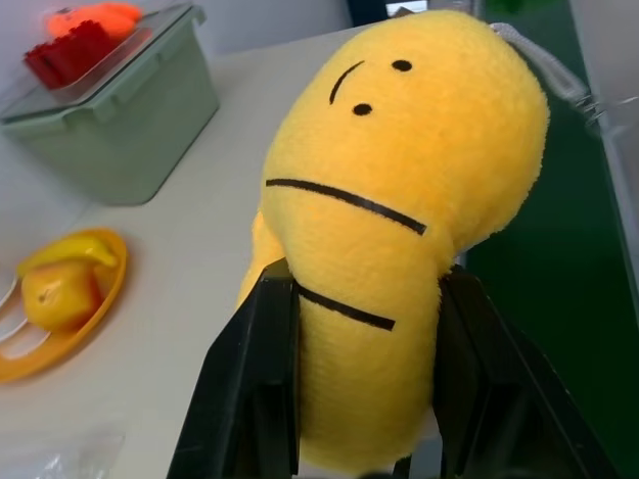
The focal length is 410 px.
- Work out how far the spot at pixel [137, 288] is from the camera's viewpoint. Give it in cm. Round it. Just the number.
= 42
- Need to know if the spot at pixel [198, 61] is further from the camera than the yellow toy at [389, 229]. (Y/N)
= Y
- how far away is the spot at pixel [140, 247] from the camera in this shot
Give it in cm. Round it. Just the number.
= 47
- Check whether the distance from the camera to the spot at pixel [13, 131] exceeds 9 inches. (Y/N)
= Y
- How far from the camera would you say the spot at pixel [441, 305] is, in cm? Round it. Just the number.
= 8
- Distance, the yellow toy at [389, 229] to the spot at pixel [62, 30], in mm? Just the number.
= 621
